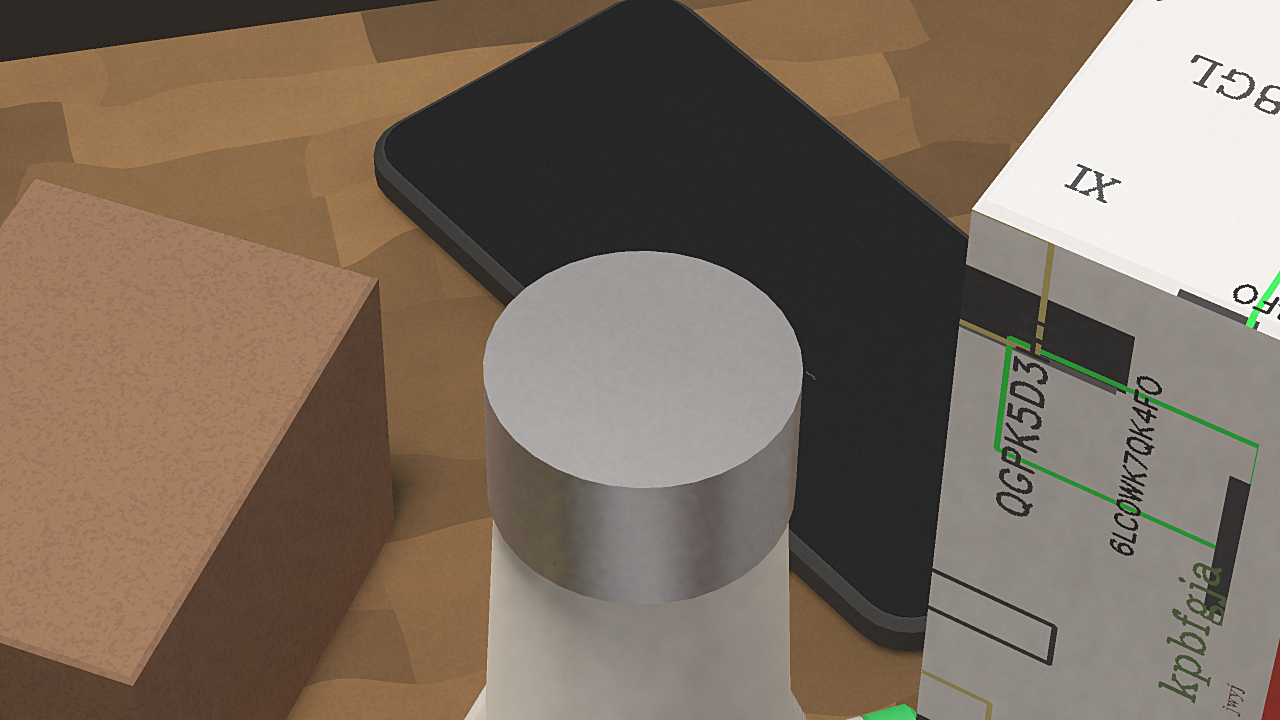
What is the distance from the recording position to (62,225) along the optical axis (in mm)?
584

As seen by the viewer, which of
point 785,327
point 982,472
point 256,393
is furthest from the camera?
point 256,393

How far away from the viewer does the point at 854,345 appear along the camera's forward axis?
0.643m

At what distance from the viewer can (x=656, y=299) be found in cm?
34.5

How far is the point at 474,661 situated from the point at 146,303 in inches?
3.33

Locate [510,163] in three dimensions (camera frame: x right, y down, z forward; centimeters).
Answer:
(-2.4, -3.7, 67.4)

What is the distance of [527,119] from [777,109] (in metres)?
0.047

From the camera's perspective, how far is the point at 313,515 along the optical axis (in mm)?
580

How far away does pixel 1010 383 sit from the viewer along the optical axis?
30.3cm

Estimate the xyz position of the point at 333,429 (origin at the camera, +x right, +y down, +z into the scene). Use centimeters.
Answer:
(-4.9, 1.1, 57.7)

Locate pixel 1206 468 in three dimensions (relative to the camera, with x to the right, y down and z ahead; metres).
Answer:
(0.047, 0.009, 0.297)

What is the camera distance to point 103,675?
52.4 cm

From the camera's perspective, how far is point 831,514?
2.024 ft

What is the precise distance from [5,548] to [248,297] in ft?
0.200

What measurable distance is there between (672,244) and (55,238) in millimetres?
127

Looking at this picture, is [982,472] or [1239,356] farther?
[982,472]

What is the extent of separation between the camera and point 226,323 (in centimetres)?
57.0

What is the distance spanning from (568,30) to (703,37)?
0.026 meters

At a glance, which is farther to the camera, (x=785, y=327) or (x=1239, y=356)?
(x=785, y=327)

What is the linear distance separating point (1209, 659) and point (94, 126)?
0.414m

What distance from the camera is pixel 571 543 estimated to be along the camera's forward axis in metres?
0.337

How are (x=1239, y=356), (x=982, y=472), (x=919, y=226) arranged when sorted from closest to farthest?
(x=1239, y=356)
(x=982, y=472)
(x=919, y=226)

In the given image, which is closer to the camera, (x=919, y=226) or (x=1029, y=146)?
(x=1029, y=146)
